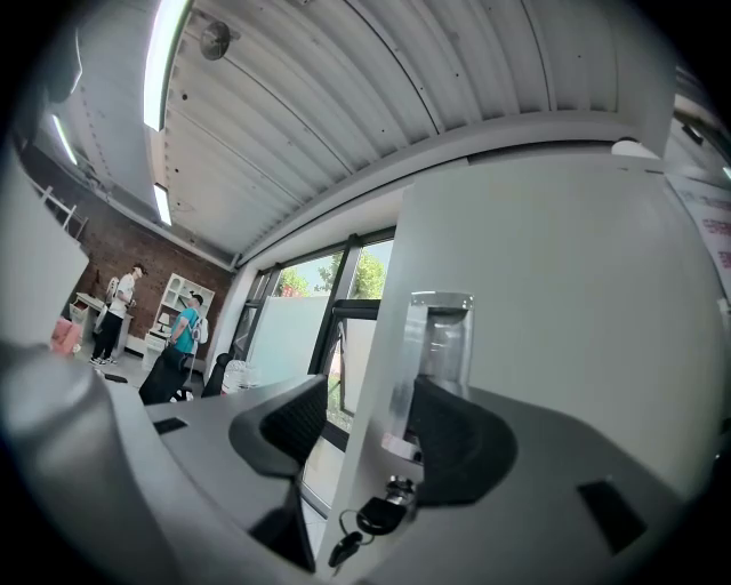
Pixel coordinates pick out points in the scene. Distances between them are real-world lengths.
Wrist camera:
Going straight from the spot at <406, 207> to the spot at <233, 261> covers 4.45 meters.
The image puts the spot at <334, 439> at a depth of 0.86 meters.
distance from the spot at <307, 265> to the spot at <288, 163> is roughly 1.14 meters
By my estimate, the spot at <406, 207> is 0.21 meters from the camera.
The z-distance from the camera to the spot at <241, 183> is 1.44 meters.
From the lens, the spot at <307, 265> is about 2.04 meters away.
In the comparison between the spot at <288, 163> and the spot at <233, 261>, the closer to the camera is the spot at <288, 163>.
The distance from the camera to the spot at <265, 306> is 2.39 meters.
